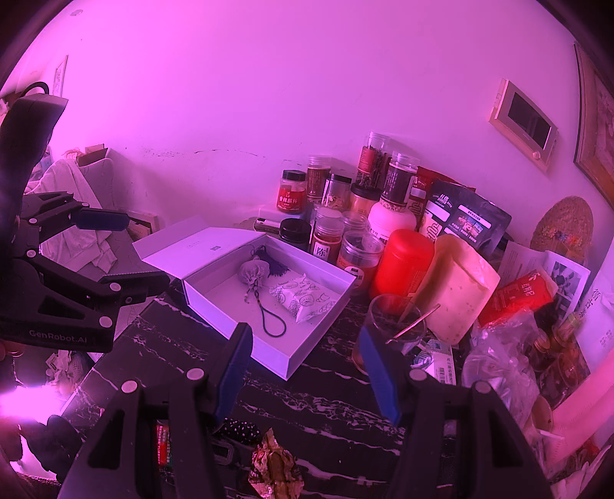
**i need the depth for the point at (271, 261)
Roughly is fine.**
roughly 52 cm

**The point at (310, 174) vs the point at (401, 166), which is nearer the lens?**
the point at (401, 166)

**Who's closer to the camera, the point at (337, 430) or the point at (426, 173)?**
the point at (337, 430)

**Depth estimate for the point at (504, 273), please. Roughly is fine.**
roughly 39 cm

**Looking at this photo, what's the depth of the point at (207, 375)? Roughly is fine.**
roughly 7 cm

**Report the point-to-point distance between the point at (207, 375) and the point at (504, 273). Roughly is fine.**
roughly 57 cm

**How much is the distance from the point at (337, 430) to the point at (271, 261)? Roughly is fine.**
roughly 37 cm

